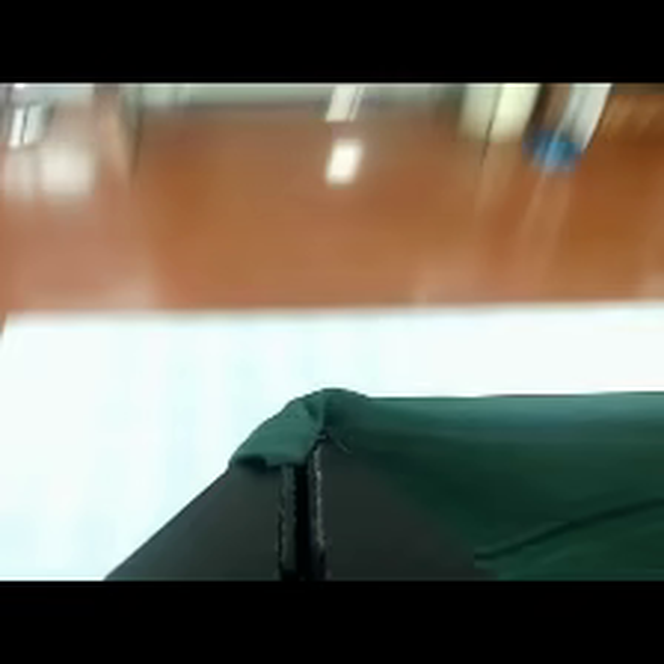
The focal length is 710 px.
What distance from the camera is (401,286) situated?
3.275 feet

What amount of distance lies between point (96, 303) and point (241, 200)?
0.305 m

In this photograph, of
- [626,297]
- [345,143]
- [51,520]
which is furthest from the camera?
[345,143]

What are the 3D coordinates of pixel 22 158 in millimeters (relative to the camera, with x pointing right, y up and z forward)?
(-481, 310, 1191)

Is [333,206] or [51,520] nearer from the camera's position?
[51,520]

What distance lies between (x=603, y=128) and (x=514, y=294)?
51.6cm

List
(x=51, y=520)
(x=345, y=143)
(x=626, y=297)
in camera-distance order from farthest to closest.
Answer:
(x=345, y=143) → (x=626, y=297) → (x=51, y=520)

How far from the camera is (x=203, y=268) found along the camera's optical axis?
1.010 meters

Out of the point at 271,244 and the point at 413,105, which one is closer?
the point at 271,244

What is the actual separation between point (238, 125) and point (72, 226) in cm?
38.9

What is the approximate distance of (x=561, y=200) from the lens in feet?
3.794

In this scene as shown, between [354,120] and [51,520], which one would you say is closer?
[51,520]

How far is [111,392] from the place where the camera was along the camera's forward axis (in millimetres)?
845

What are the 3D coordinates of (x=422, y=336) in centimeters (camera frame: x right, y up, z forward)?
(14.8, 0.9, 93.4)

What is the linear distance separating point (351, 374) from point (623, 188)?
0.636 metres

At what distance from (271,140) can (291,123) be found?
0.250 feet

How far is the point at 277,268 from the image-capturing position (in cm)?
101.6

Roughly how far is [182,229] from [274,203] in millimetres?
155

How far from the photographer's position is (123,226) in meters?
1.069

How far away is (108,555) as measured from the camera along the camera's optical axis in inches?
27.58

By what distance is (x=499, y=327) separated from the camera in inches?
37.38

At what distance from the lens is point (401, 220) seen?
1105 mm

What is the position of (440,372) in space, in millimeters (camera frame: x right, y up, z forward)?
(163, -36, 890)
